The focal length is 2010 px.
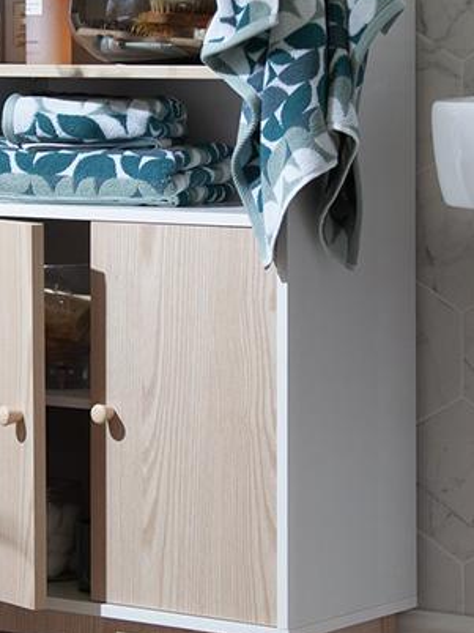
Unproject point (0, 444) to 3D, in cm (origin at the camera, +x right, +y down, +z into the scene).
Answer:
(-36, 19, 304)

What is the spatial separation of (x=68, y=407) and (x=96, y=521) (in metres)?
0.20

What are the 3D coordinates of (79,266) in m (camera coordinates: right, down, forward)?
(-0.25, -0.08, 3.12)

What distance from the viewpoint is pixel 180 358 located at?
9.60 ft

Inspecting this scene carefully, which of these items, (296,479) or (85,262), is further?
(85,262)

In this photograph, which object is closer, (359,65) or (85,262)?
(359,65)

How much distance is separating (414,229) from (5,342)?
2.14 ft

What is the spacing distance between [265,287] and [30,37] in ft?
1.91

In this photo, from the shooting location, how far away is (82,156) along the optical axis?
3023 mm

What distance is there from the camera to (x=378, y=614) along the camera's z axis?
304cm

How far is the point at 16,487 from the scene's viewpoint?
3.02 m

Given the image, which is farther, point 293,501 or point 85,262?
point 85,262

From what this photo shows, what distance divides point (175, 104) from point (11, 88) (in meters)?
0.46

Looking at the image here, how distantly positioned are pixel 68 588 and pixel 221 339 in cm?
52

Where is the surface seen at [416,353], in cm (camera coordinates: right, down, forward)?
(28, 6, 312)

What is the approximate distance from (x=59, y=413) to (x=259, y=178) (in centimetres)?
75

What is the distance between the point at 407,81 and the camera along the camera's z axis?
305cm

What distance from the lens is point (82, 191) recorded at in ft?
9.90

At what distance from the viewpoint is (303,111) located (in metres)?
2.75

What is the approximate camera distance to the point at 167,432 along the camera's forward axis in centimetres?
295

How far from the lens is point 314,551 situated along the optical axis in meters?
2.89
